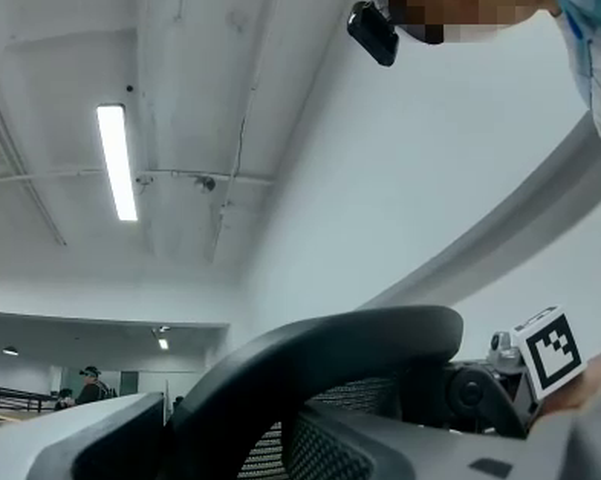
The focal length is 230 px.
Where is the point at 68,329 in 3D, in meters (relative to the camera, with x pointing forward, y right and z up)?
(3.872, -6.241, -2.244)

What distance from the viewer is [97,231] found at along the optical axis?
2586 mm

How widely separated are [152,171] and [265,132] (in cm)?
110.5

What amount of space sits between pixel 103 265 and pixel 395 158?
3.71 m

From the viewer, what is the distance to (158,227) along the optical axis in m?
2.66

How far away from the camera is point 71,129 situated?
1.54m

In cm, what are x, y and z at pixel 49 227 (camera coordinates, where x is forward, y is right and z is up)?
(209.6, -347.8, 40.7)

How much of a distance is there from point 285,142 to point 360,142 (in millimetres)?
1044

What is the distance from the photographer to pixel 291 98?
1921 millimetres

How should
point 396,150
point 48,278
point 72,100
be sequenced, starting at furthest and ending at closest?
1. point 48,278
2. point 72,100
3. point 396,150

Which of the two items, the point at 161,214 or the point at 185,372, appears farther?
the point at 185,372

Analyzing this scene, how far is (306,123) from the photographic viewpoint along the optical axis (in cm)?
195.9

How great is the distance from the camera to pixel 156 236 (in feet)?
9.09

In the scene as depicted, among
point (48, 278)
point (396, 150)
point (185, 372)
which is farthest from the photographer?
point (185, 372)

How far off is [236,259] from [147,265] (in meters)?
1.40

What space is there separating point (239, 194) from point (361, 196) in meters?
1.59

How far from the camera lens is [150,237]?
2.88 metres

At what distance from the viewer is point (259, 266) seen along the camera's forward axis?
8.883 ft

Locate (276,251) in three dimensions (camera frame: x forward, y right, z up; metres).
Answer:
(2.297, -0.235, -0.110)

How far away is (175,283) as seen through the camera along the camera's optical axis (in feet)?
9.77

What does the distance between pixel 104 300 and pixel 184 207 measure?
69.04 inches

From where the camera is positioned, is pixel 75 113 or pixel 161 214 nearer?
pixel 75 113

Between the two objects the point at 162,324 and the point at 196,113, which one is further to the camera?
the point at 162,324
